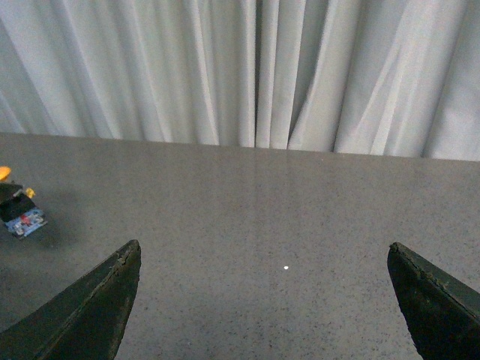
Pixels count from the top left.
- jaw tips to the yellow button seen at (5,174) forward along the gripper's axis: 248 mm
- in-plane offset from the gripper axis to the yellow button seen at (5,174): 302 mm left, 105 mm down
